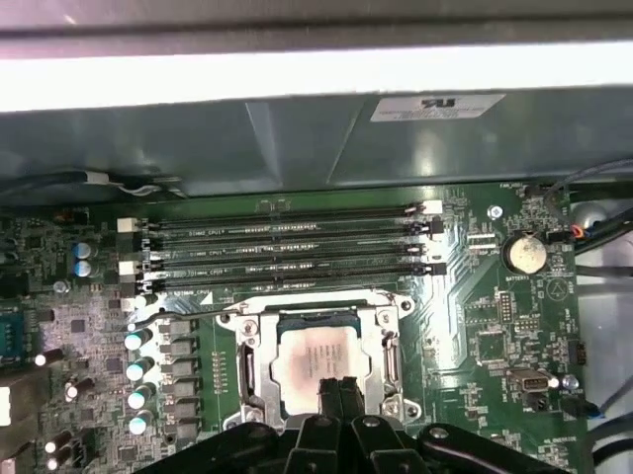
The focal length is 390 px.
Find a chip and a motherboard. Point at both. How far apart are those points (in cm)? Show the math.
Chip: at (315, 355), depth ≈ 19.8 cm
Motherboard: at (168, 323), depth ≈ 20.2 cm
Offset in the image plane ≈ 7.7 cm
Depth offset = 20.2 - 19.8 = 0.4 cm
Total distance = √(offset in the image plane² + depth offset²) = √(7.7² + 0.4²) = 7.7 cm
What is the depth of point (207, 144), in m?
0.133
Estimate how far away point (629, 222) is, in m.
0.225
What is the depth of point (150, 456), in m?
0.200
